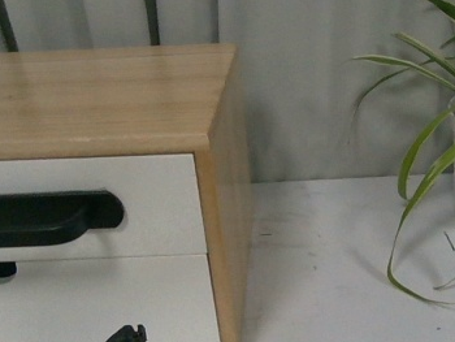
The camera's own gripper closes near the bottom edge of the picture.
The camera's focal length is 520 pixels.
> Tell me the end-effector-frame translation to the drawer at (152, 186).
left 10.0 cm, down 8.9 cm, forward 23.1 cm
